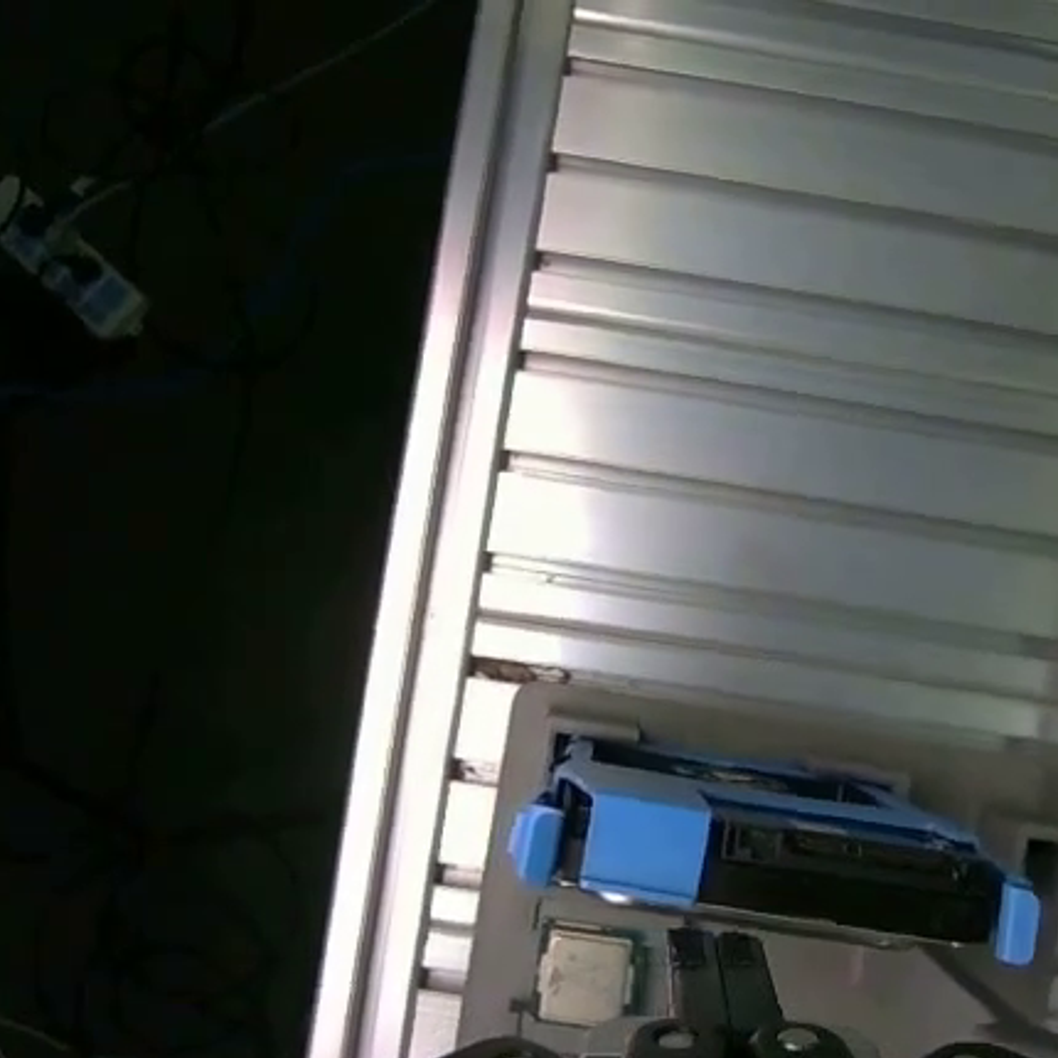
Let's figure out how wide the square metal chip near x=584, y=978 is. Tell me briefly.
Best guess: 3.4 centimetres.

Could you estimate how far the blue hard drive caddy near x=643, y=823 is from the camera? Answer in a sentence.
The depth is 21.3 centimetres.

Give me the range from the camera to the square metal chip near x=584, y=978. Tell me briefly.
Around 34.8 centimetres.

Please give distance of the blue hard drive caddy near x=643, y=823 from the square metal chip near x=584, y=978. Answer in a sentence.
They're about 16.2 centimetres apart.

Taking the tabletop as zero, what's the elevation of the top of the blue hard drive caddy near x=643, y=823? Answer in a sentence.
It reaches 16.5 centimetres.

